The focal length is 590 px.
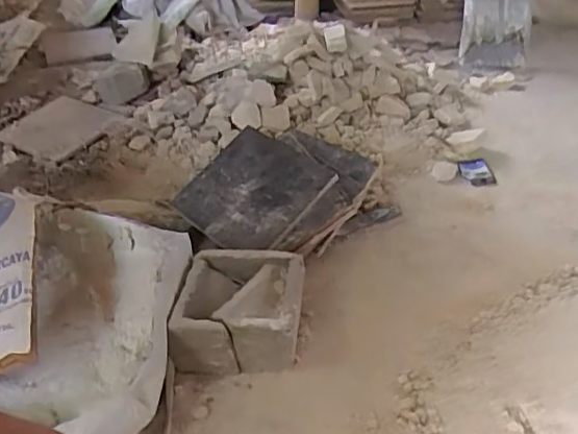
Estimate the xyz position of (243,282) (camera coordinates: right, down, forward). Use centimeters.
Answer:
(-8.0, 11.4, 103.1)

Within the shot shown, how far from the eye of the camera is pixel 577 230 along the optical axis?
1.24 meters

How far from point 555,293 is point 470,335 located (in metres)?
0.20

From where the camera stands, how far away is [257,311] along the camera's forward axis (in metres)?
0.93

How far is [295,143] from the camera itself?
47.90 inches

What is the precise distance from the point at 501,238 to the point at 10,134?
113.6 cm

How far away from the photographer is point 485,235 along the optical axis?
1223 mm

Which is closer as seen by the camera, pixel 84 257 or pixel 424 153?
pixel 84 257

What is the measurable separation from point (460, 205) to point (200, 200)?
575mm

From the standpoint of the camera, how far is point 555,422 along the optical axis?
0.75m

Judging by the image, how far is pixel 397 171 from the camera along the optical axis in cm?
143.1

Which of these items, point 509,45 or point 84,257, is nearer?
point 84,257

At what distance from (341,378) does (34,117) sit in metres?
1.07

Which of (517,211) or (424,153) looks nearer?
(517,211)

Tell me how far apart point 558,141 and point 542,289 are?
62.6cm

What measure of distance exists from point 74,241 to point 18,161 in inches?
18.13

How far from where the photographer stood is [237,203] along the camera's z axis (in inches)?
44.57

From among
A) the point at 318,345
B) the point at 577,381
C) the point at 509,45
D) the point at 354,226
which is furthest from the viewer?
the point at 509,45

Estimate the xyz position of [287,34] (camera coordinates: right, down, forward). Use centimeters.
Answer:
(-0.3, -54.4, 176.4)

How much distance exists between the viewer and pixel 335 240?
118.4cm

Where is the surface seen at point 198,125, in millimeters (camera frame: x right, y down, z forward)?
(-228, -230, 1484)

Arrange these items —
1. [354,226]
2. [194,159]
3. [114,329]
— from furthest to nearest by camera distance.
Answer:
1. [194,159]
2. [354,226]
3. [114,329]

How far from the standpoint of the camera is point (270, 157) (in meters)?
1.18
